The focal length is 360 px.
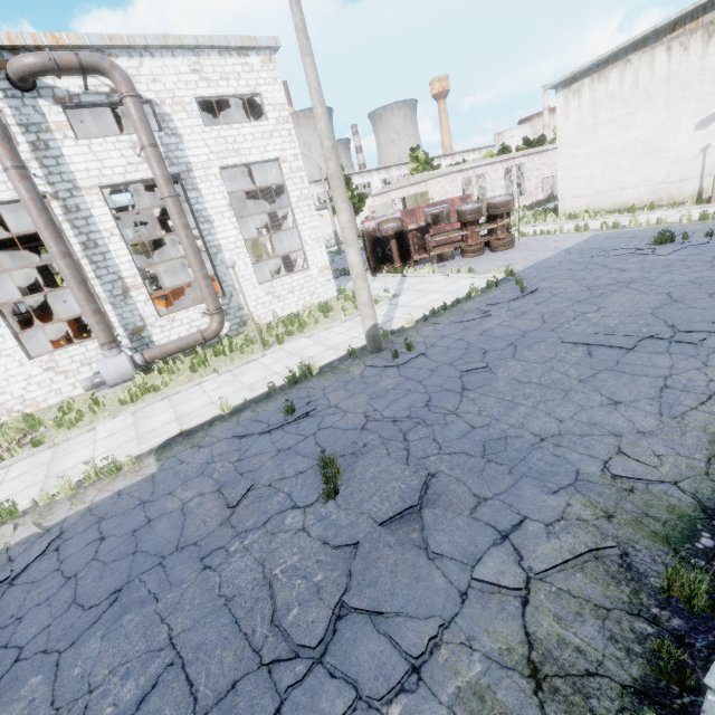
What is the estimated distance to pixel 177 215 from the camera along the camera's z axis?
13.5 metres

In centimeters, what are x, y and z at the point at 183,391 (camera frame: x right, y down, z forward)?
(-558, 109, 1148)

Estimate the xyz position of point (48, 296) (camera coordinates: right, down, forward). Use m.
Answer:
(-22.57, -4.45, 26.12)

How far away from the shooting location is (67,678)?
400cm

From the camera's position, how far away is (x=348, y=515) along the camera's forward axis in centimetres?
516

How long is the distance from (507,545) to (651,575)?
1.33m

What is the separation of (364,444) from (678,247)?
46.5 ft

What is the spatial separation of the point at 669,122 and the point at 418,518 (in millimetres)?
25621

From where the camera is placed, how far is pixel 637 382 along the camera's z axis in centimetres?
643

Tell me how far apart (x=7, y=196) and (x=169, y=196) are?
16.0ft

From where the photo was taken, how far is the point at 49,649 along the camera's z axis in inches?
172

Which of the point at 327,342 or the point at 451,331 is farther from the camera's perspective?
the point at 327,342

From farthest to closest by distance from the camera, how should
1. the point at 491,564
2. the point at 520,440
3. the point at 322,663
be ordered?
the point at 520,440 → the point at 491,564 → the point at 322,663

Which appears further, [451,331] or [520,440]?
[451,331]

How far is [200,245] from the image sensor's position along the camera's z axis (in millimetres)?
52031

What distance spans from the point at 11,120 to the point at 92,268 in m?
4.88

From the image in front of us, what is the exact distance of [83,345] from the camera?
45.0 feet

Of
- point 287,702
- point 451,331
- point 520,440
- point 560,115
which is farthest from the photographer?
point 560,115

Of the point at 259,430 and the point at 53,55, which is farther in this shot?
the point at 53,55

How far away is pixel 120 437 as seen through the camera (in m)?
9.46

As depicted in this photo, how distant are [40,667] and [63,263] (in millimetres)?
12023

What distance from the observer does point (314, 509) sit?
17.9ft

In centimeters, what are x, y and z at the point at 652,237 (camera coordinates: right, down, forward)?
(1140, -463, 1380)
